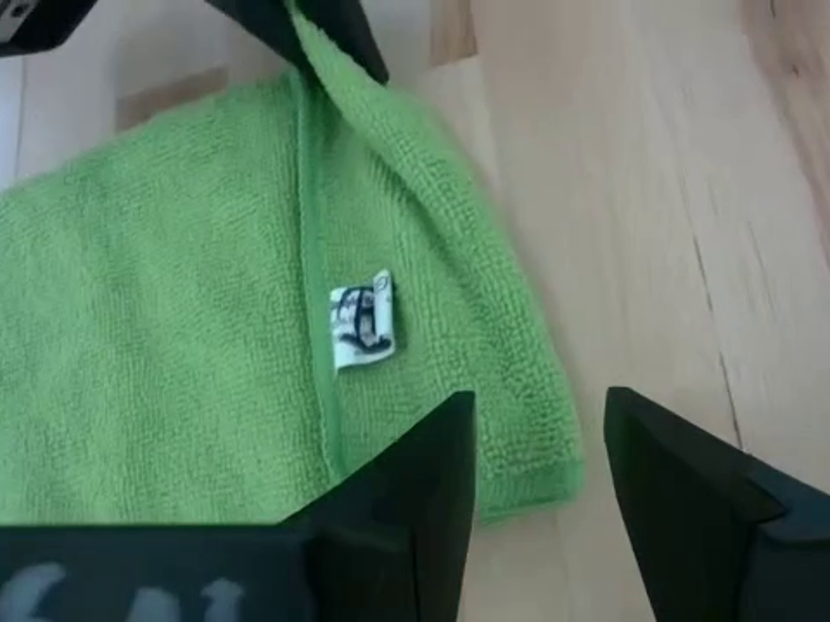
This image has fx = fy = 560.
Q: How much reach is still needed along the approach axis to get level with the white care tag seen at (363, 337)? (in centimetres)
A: about 4 cm
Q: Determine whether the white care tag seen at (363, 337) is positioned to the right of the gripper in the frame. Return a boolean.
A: false
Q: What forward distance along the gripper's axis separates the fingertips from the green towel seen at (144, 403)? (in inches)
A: about 2 in
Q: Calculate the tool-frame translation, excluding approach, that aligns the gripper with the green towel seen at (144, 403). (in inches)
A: left: 5 in / down: 1 in
